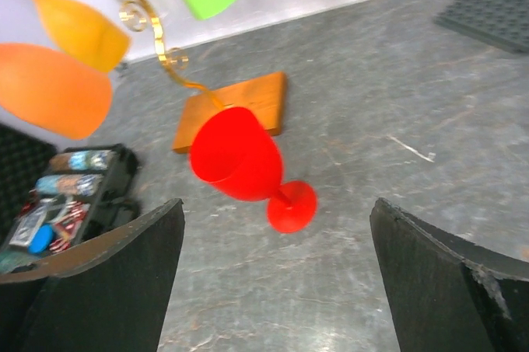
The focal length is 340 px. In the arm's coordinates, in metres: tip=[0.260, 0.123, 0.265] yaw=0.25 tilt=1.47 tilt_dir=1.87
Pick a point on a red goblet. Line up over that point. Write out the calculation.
Red goblet: at (249, 169)
Spot straight below the gripper: (389, 304)
Offset right in the image ≈ -0.080 m
Offset up in the image ≈ 0.097 m
Image right, in the arm's axes = (cos(yaw), sin(yaw)) = (cos(0.25), sin(0.25)) = (0.969, 0.247)
Image up, in the arm's axes = (-sin(yaw), cos(yaw)) = (-0.247, 0.969)
Move = offset right × image right + offset up × image up = -0.080 × (0.969, 0.247) + 0.097 × (-0.247, 0.969) = (-0.101, 0.074) m
New position = tip + move = (0.260, 0.123) + (-0.101, 0.074) = (0.159, 0.197) m
Distance to move = √((-0.101)² + 0.074²) = 0.125 m
Lined up to begin with (within 0.02 m)? 0.125 ≥ 0.02, so no
